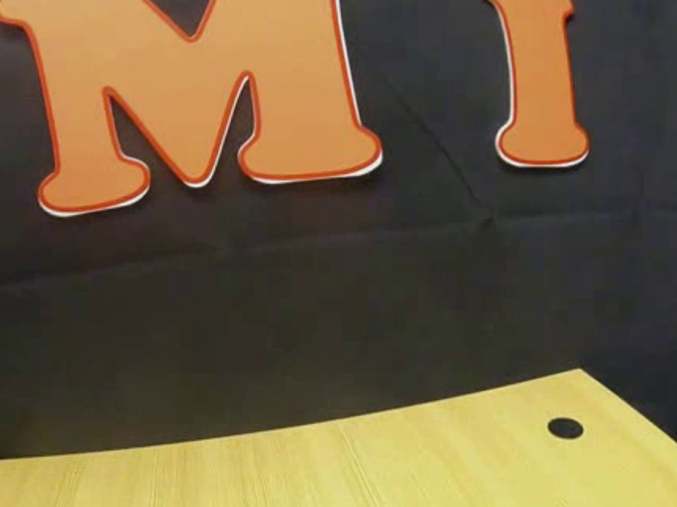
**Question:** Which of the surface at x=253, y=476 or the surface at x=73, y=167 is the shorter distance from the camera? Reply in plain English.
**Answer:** The surface at x=73, y=167 is closest.

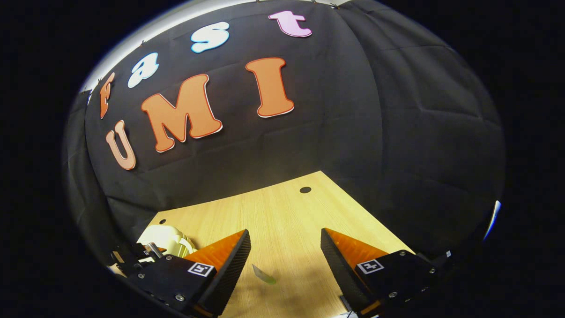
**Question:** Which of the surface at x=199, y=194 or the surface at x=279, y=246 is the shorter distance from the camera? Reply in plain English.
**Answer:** The surface at x=279, y=246 is closest.

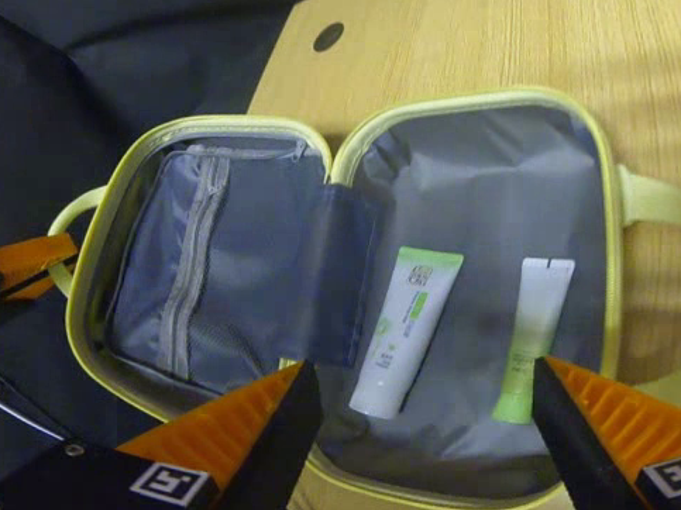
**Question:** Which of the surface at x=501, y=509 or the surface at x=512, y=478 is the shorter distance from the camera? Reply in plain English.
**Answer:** The surface at x=501, y=509 is closest.

